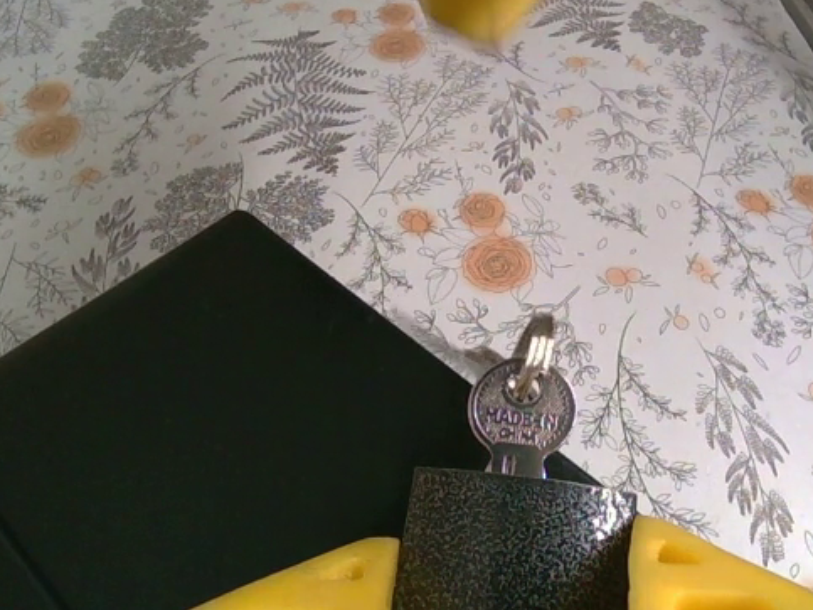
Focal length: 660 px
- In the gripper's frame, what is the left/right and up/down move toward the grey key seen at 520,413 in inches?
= 0.1 to the right; 0.7 up
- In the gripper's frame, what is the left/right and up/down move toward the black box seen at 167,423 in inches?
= 2.3 to the left; 0.2 up
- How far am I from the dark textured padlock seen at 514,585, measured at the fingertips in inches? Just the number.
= 0.4
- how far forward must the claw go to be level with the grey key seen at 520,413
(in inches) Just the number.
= 0.5
